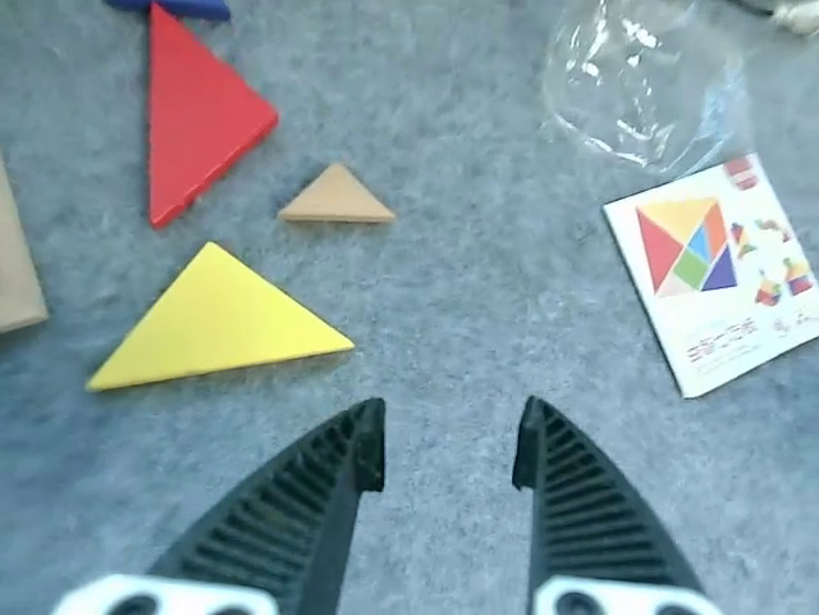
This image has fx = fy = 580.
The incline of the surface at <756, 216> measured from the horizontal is 1°.
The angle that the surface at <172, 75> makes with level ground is 3°.
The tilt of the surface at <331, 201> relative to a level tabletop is 1°.
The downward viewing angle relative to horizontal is 73°.
